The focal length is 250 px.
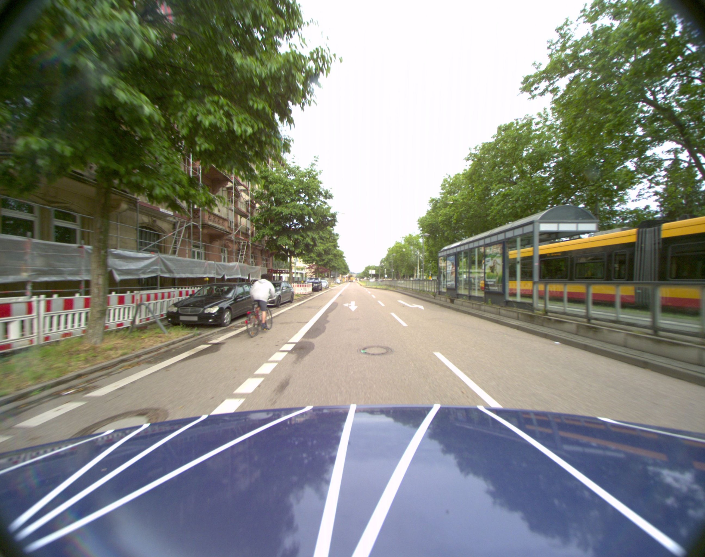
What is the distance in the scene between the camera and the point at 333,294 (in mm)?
24914

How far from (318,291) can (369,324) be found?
2159 centimetres

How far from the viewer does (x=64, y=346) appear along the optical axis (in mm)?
4945

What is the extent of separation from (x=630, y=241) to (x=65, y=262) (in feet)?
61.6

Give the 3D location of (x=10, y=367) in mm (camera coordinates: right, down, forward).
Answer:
(-5956, 1487, 4297)

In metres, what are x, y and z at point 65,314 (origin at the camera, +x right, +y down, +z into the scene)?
(-6.28, 0.72, 5.39)

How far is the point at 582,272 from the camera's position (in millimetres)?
14537

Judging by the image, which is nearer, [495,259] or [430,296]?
[495,259]

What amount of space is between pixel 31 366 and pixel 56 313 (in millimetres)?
1453

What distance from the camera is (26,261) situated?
18.2 feet

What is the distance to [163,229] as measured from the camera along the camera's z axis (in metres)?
11.9

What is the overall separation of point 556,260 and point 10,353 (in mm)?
23036

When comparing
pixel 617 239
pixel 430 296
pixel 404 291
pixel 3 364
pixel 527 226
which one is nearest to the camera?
pixel 3 364

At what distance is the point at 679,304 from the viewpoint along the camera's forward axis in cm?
837

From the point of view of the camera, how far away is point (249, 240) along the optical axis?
63.9 feet

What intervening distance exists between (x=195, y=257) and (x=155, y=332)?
8.31 meters

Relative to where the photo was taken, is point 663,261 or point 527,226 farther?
point 663,261

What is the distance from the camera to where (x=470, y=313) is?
980 cm

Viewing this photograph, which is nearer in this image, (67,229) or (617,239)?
(67,229)

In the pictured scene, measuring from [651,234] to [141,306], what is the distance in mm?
17717

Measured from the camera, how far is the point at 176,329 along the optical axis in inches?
317

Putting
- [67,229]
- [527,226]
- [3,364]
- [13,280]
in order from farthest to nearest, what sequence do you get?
[67,229]
[527,226]
[13,280]
[3,364]

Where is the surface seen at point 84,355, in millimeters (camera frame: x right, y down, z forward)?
(-5143, 1417, 4731)
